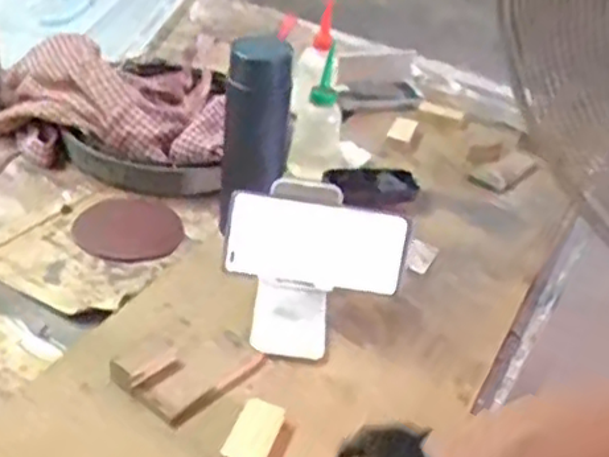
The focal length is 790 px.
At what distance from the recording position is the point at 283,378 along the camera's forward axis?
2.227ft

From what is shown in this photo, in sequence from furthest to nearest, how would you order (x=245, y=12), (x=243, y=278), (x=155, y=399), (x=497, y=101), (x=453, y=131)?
(x=245, y=12) → (x=497, y=101) → (x=453, y=131) → (x=243, y=278) → (x=155, y=399)

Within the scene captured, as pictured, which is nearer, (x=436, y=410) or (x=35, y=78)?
(x=436, y=410)

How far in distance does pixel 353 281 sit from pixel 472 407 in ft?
0.509

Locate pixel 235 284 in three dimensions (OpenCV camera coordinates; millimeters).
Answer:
(-66, 54, 753)

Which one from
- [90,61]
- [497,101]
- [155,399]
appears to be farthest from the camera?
[497,101]

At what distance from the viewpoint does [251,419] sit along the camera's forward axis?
0.618 meters

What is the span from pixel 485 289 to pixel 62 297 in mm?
444

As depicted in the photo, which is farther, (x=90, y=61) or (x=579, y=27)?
(x=90, y=61)

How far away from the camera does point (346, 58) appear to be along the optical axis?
1.189 meters

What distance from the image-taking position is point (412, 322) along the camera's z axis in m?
0.770

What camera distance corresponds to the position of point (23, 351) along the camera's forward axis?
698mm

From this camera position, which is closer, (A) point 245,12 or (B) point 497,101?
(B) point 497,101

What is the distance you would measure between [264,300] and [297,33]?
2.563 feet

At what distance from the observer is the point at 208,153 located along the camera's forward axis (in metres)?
0.915

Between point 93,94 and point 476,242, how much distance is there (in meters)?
0.488

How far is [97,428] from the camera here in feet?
1.990

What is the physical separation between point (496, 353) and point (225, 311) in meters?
0.260

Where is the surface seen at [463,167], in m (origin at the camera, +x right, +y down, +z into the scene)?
(0.207, -0.080, 1.036)

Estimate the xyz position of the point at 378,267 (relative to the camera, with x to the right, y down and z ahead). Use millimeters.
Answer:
(69, 36, 737)

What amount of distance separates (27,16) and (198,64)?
44.6cm

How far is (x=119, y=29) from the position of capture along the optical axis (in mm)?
1271

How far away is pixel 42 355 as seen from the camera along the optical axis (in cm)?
69.4
